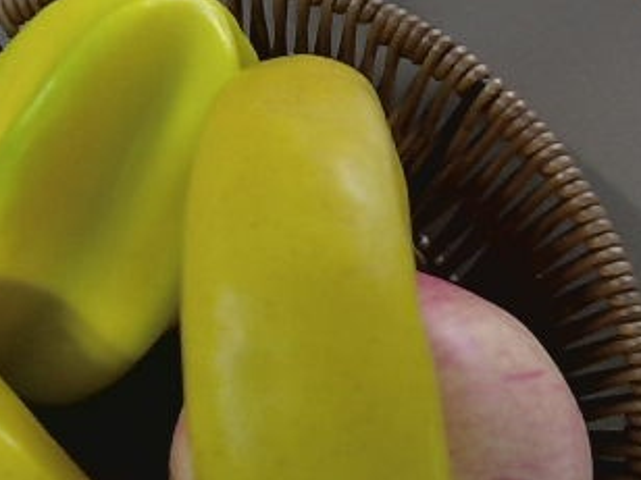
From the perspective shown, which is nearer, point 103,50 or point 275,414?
point 275,414

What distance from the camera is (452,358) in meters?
0.17

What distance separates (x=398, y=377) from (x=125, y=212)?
0.09m

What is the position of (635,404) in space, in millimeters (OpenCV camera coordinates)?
(67, 35, 201)

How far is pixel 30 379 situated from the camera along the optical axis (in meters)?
0.21

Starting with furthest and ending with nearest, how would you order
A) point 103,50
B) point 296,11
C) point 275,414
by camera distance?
point 296,11
point 103,50
point 275,414

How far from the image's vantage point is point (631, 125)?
0.825 ft

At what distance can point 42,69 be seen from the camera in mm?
202

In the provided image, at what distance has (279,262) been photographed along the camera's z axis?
145mm

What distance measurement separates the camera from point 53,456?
170 millimetres

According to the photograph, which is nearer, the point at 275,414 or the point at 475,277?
the point at 275,414

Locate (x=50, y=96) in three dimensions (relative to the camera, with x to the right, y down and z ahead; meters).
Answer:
(-0.055, -0.029, 0.199)

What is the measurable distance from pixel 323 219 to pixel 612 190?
12.9 centimetres

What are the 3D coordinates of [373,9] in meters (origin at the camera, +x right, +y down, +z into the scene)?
(0.013, -0.054, 0.225)

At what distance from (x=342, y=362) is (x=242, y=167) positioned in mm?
37

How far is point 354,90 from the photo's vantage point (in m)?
0.17

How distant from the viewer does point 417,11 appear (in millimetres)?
268

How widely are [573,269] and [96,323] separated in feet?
0.35

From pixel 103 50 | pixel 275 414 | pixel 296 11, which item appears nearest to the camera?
pixel 275 414

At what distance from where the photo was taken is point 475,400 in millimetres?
168

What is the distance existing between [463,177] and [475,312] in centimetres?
5.8

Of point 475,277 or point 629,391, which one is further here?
point 475,277
